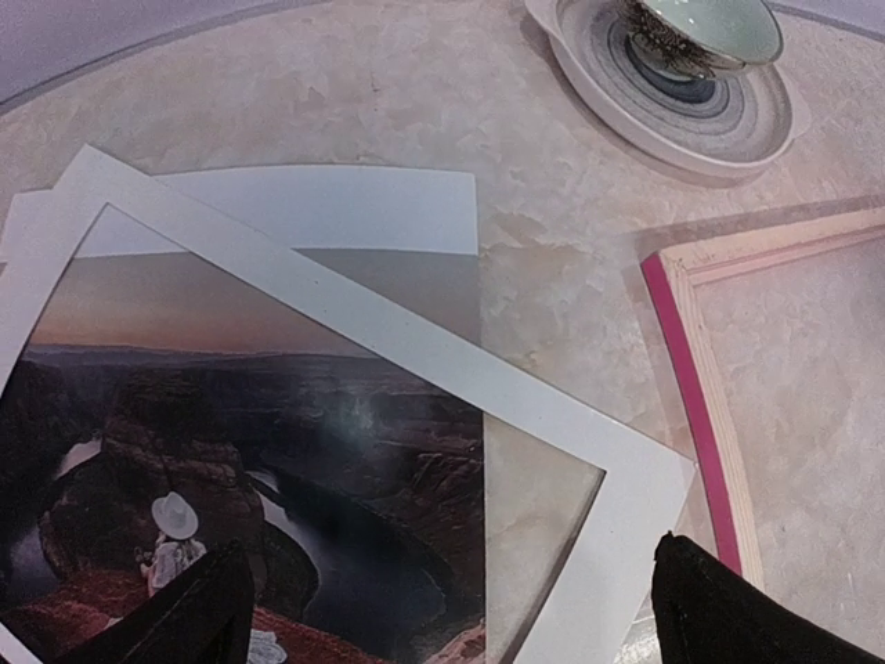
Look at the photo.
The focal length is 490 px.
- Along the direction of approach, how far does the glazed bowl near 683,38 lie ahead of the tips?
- about 19.1 centimeters
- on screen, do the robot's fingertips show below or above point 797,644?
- above
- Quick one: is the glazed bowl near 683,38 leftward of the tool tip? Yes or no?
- no
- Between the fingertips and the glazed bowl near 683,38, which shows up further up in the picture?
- the glazed bowl near 683,38
